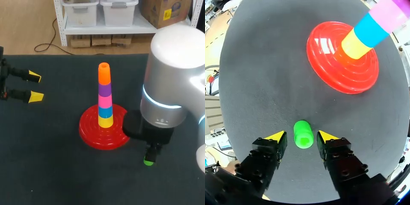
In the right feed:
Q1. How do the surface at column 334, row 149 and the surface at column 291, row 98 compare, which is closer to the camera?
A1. surface at column 334, row 149

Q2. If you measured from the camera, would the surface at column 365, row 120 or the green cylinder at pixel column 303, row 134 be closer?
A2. green cylinder at pixel column 303, row 134

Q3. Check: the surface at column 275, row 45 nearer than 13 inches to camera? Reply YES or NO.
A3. YES.

